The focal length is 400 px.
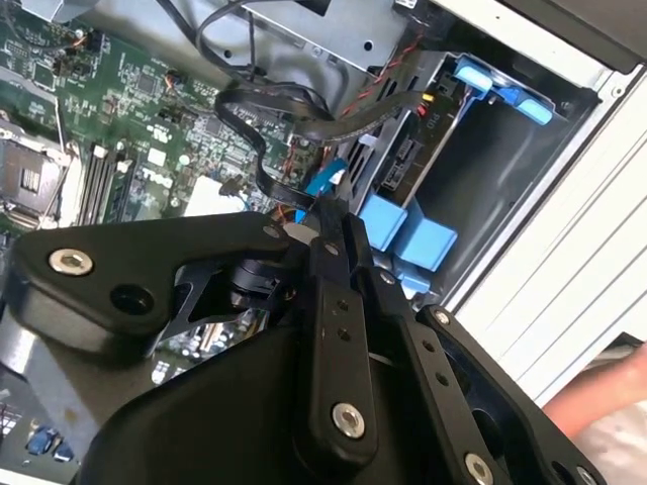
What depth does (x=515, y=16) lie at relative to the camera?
154 millimetres

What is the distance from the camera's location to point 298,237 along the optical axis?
0.126 metres

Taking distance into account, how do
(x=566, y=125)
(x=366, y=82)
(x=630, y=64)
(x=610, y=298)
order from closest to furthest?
(x=630, y=64) < (x=566, y=125) < (x=366, y=82) < (x=610, y=298)

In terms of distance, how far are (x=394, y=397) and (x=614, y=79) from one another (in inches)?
6.46

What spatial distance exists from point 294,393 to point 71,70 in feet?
1.128

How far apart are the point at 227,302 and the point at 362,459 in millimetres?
57

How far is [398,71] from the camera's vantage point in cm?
23.3

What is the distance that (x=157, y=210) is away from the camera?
0.360 metres

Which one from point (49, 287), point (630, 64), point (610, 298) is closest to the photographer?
point (49, 287)

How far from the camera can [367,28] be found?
21.9 centimetres

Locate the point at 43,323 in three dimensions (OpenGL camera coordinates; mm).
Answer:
(-45, -13, -64)

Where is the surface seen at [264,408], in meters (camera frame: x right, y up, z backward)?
(-0.010, -0.029, -0.069)

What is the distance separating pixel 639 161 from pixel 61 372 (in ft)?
1.398

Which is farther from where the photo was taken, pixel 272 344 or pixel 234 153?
pixel 234 153

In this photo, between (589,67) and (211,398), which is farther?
(589,67)

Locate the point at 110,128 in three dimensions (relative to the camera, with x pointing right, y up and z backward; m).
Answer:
(-0.175, 0.093, -0.329)

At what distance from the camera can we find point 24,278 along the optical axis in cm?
6.3

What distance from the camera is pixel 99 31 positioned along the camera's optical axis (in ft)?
0.980

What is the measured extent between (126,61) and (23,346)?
306 millimetres

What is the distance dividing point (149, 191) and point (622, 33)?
33.6cm

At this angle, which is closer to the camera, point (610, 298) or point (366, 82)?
point (366, 82)

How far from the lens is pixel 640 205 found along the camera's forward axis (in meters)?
0.357

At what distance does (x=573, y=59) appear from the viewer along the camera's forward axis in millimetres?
160
